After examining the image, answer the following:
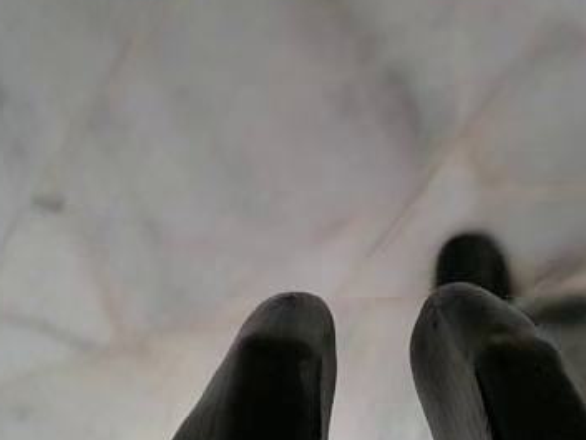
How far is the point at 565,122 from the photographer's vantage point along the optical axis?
618mm

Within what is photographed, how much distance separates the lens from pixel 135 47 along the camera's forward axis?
0.688 m

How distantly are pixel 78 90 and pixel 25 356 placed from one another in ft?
0.929

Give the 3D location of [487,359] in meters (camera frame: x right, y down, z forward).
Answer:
(0.021, 0.015, 0.070)

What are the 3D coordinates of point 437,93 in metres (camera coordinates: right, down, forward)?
(0.136, -0.119, 0.637)

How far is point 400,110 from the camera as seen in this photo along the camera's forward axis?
0.643m

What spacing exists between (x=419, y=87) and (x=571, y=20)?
0.493ft

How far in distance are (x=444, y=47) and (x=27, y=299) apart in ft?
1.618

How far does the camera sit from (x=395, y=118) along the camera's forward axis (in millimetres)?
644

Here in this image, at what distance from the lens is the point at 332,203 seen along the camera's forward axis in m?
0.655

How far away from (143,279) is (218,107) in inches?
7.46

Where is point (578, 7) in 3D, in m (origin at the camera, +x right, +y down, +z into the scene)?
(0.262, -0.194, 0.616)

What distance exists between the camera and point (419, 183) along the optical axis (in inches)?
25.24

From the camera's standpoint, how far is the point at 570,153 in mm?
617

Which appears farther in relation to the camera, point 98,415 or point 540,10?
point 98,415

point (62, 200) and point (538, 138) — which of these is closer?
point (538, 138)

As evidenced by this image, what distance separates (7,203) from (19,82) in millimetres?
126

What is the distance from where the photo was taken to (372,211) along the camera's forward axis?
2.128ft

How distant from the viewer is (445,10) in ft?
2.087

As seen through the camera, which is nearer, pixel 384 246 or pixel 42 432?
pixel 384 246

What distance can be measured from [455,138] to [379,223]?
0.107 metres
